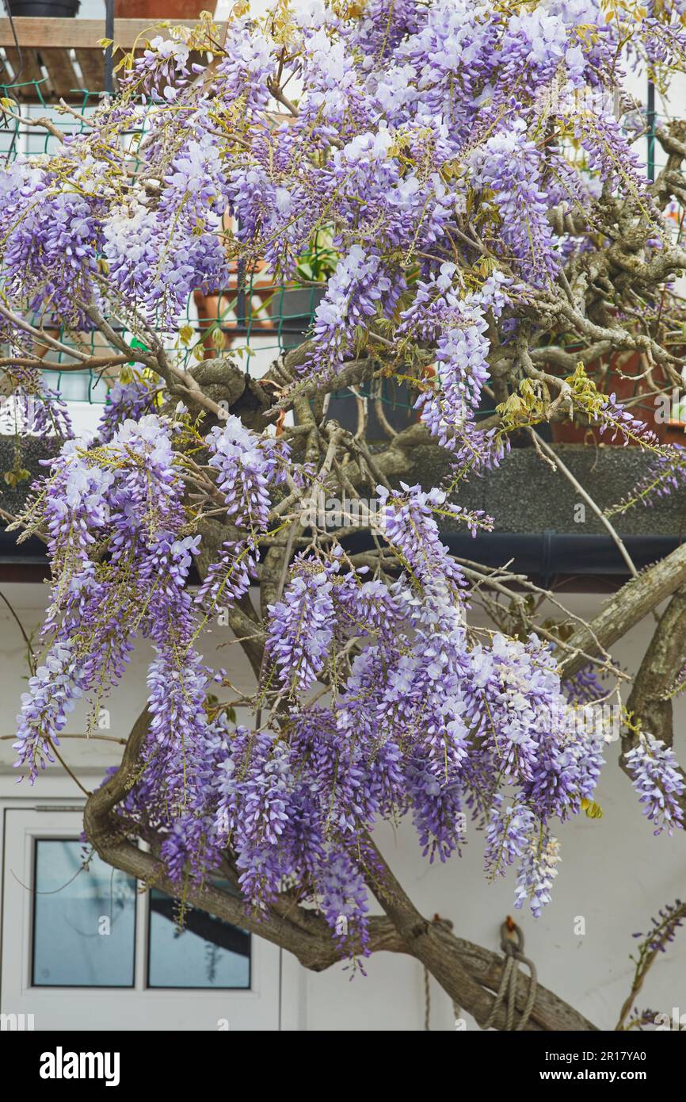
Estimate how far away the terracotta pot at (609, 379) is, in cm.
318.4
